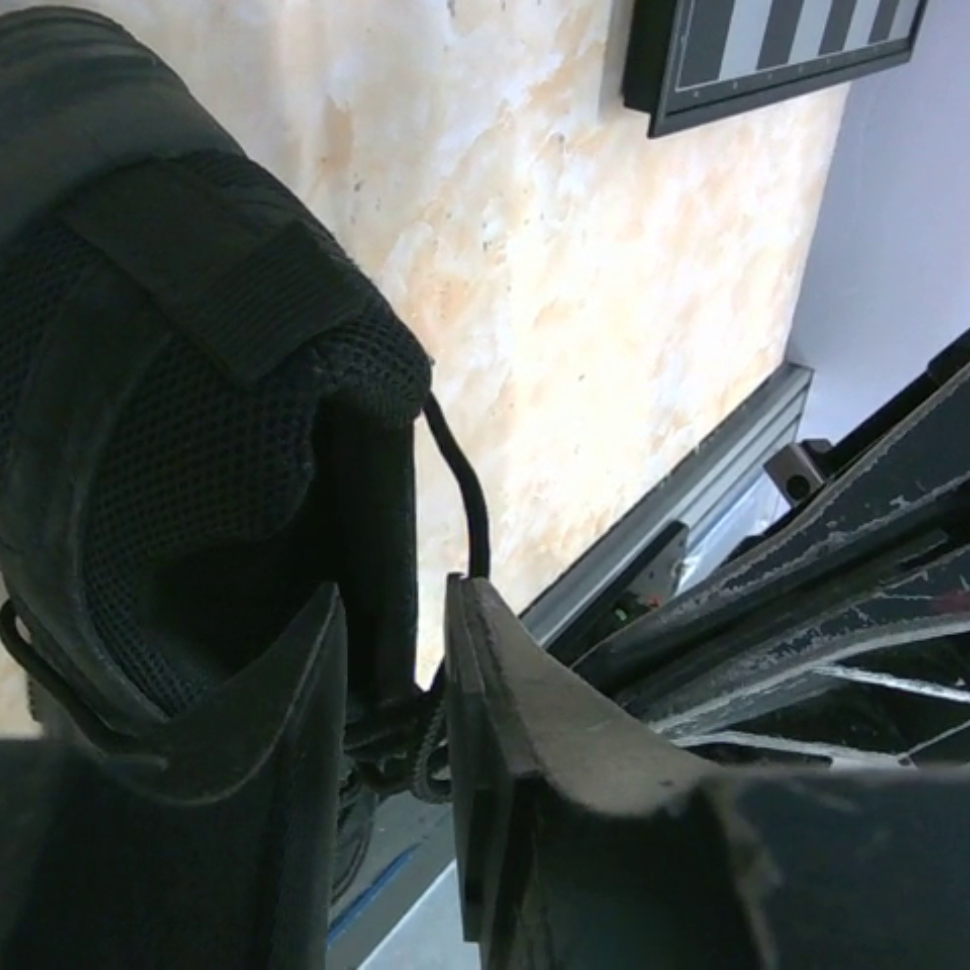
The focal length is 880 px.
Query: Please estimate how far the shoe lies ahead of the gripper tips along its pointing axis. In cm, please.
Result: 1.1
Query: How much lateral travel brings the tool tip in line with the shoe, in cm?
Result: left 4.5
